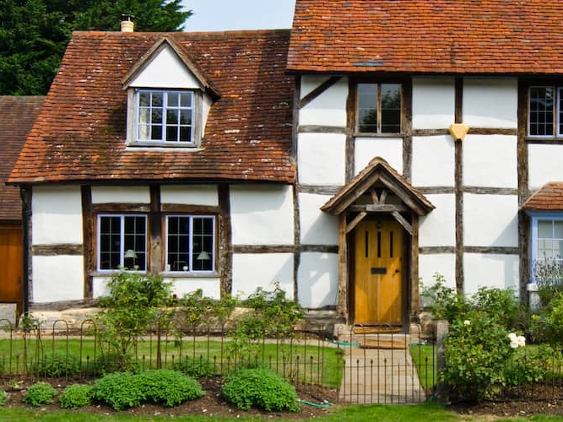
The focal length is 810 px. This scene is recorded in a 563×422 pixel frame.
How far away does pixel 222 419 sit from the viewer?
10.6 meters

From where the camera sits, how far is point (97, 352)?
46.2 ft

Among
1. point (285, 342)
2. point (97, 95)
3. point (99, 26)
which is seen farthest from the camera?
point (99, 26)

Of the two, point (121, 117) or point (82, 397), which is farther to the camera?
point (121, 117)

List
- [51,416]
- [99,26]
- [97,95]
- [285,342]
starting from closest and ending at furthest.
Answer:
[51,416] → [285,342] → [97,95] → [99,26]

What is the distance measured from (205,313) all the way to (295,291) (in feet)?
6.43

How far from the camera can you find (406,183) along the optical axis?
655 inches

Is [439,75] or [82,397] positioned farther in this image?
[439,75]

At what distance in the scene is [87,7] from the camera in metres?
37.9

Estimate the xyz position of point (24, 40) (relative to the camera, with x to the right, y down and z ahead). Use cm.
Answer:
(-1110, -734, 3537)

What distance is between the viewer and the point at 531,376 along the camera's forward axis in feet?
36.1

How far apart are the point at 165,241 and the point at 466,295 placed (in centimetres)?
657

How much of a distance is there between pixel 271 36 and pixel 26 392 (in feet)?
38.6

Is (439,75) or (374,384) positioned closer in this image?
(374,384)

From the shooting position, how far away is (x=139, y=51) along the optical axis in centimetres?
2044

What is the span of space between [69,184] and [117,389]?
7445 millimetres

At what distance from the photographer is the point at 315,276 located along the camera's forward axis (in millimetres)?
17204

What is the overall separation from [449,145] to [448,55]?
1973 millimetres

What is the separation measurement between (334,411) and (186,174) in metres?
7.59

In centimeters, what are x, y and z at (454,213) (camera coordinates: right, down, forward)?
(373, 6, 1720)

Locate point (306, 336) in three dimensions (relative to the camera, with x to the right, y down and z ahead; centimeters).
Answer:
(53, 261, 1676)

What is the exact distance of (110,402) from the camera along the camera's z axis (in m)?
11.1

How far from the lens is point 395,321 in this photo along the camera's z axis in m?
17.4
